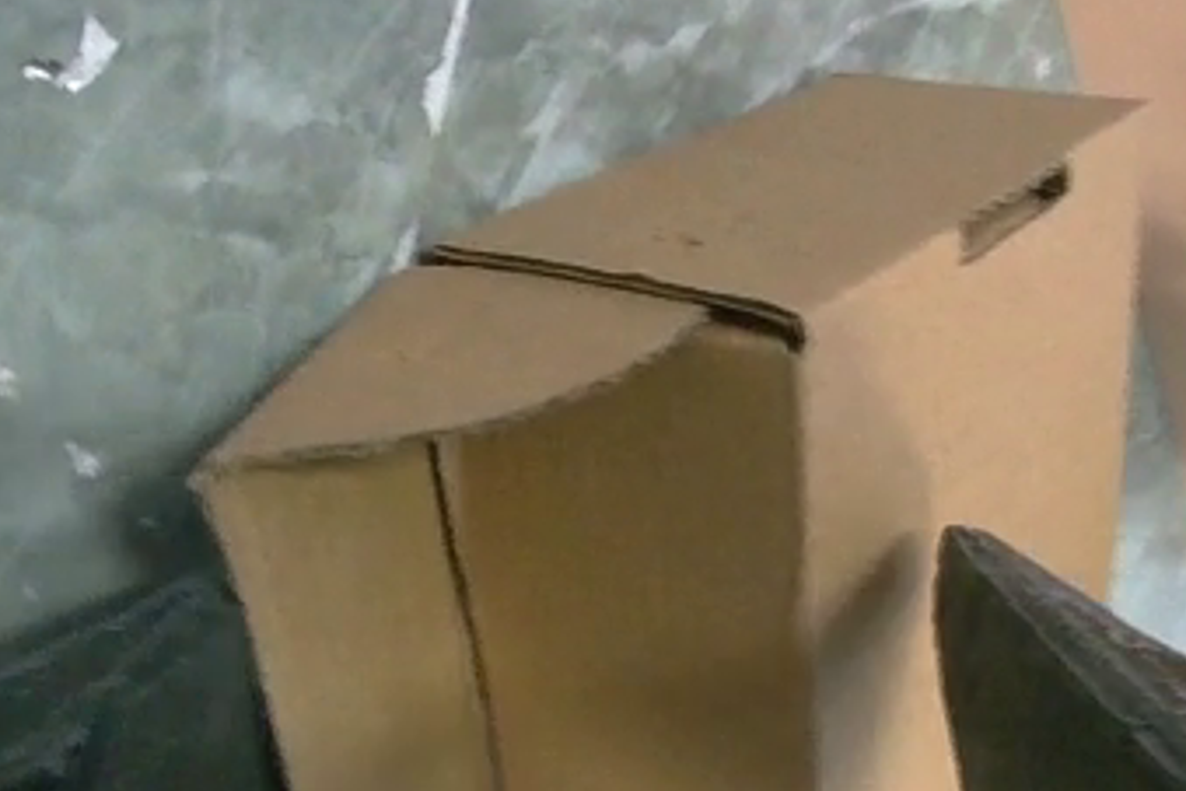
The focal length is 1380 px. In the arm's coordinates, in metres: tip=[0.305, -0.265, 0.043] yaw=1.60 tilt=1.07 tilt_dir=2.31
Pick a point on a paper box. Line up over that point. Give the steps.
Paper box: pixel (687, 698)
Spot straight below the gripper: (658, 560)
Gap right in the picture: about -0.003 m
Gap up in the picture: about -0.013 m
Picture right, in the arm's axes = (cos(yaw), sin(yaw)) = (cos(1.60), sin(1.60)) = (-0.029, 1.000)
Picture up, in the arm's axes = (-sin(yaw), cos(yaw)) = (-1.000, -0.029)
Move = gap right * picture right + gap up * picture up = -0.003 * (-0.029, 1.000) + (-0.013) * (-1.000, -0.029) = (0.013, -0.003) m
Goal = tip + move = (0.305, -0.265) + (0.013, -0.003) = (0.318, -0.268) m
Distance to move = sqrt(0.013^2 + (-0.003)^2) = 0.013 m
Already lined up (within 0.02 m)? 0.013 < 0.02, so yes
